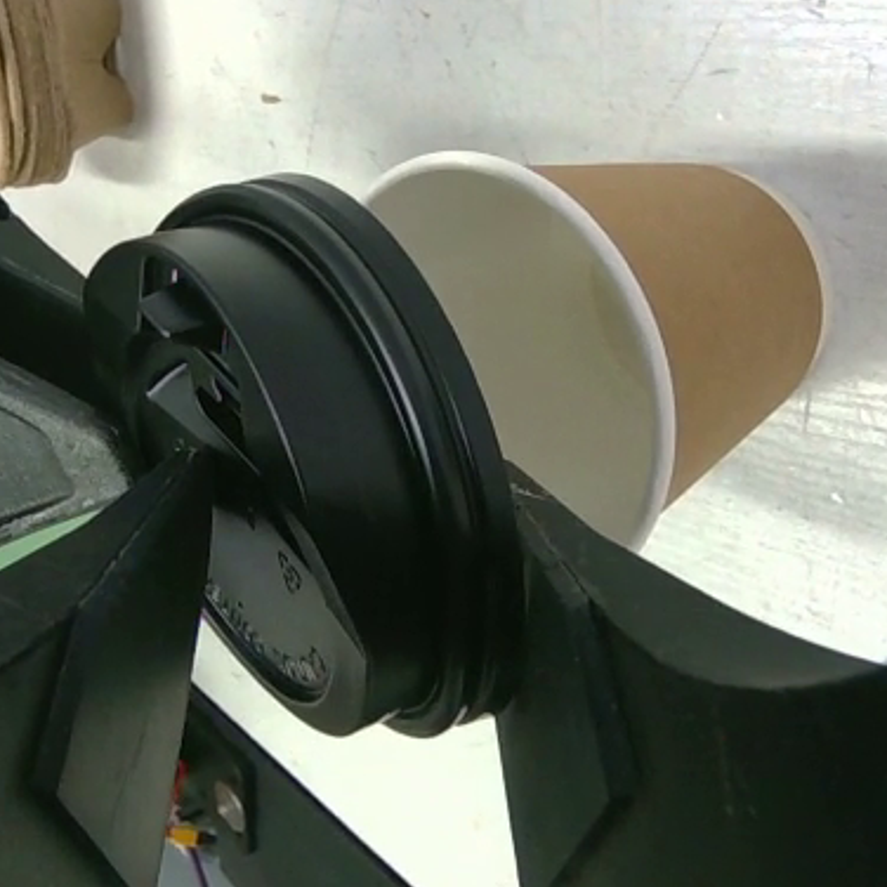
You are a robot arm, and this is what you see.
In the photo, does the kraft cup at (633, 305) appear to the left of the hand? Nope
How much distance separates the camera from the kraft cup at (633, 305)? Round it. About 6in
